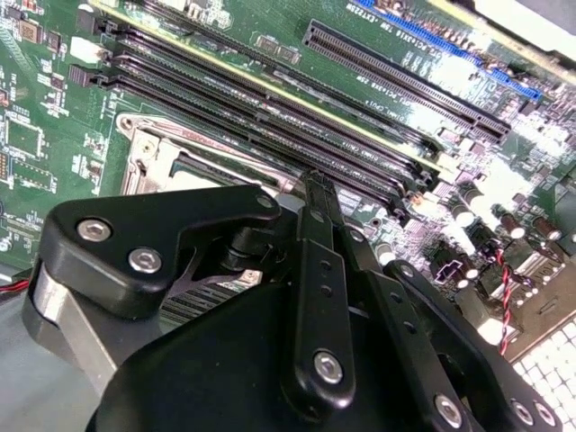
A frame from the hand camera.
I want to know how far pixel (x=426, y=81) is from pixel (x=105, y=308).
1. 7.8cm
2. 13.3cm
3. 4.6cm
2
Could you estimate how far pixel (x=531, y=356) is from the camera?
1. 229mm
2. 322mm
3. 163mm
3
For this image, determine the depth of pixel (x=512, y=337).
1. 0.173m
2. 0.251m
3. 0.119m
1
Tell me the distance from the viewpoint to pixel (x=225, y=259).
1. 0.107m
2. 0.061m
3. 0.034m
1
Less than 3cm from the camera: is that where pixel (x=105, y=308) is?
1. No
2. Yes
1
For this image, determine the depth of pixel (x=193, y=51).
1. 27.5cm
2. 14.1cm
2
